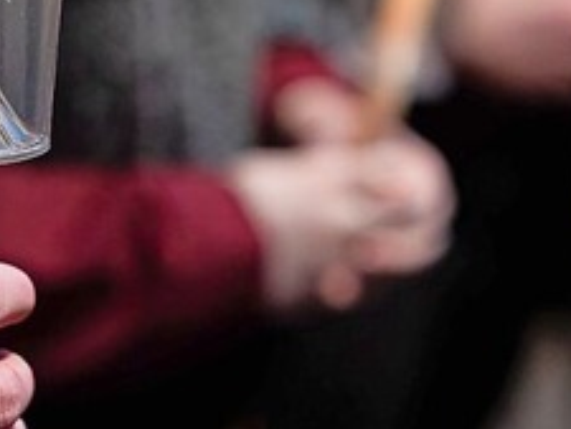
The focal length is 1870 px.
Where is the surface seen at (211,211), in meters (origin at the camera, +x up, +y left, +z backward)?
(0.00, 0.03, -0.70)

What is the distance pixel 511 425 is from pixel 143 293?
0.86 meters

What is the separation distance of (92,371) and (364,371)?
0.37 meters

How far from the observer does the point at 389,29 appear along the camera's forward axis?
2.55ft

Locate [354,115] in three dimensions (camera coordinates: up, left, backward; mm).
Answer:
(44, -30, -840)

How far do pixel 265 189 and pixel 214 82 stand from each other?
0.05 metres

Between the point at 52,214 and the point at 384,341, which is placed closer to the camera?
the point at 52,214

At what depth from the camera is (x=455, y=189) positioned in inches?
41.0

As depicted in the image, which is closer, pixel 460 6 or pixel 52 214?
pixel 52 214

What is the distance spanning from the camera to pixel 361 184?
0.79 meters

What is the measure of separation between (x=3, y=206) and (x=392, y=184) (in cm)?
26

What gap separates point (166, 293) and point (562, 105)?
46 cm

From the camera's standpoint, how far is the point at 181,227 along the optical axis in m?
0.68

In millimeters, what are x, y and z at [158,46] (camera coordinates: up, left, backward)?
(61, 46, -681)

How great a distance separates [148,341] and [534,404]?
0.84 metres

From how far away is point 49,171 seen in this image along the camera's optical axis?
0.63 m

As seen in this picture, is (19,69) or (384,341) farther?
(384,341)

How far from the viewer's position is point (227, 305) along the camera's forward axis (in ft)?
2.36

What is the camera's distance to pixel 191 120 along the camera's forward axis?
729mm

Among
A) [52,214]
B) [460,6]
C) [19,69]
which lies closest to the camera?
[19,69]

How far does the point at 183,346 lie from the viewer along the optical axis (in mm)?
738

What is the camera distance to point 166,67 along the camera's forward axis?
69 centimetres

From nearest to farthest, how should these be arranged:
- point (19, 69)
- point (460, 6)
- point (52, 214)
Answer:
1. point (19, 69)
2. point (52, 214)
3. point (460, 6)
